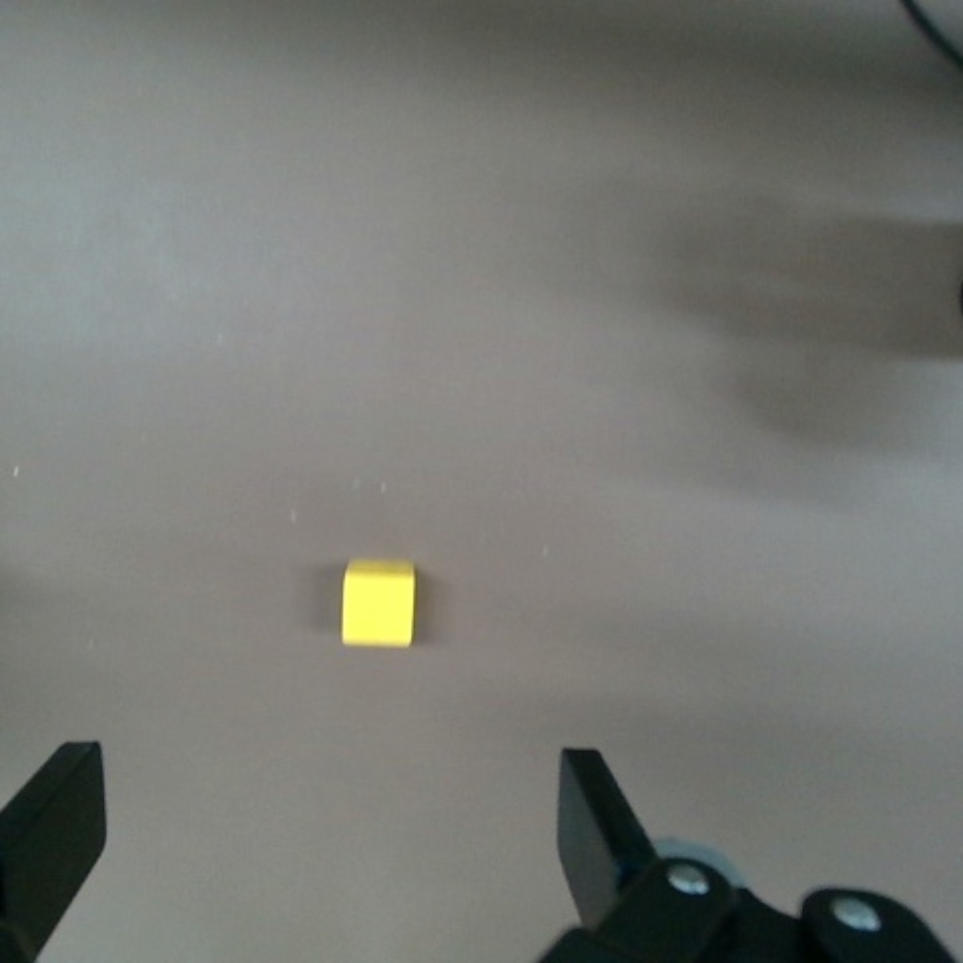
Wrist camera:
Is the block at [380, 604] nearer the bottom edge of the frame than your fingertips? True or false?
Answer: False.
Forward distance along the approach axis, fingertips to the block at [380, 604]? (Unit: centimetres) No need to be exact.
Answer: 38 centimetres.
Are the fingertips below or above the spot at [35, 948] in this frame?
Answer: In the frame, the fingertips are above the spot at [35, 948].
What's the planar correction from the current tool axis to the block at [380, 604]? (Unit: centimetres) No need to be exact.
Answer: Right by 1 centimetre, down by 7 centimetres.
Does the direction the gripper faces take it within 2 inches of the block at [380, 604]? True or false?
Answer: False.
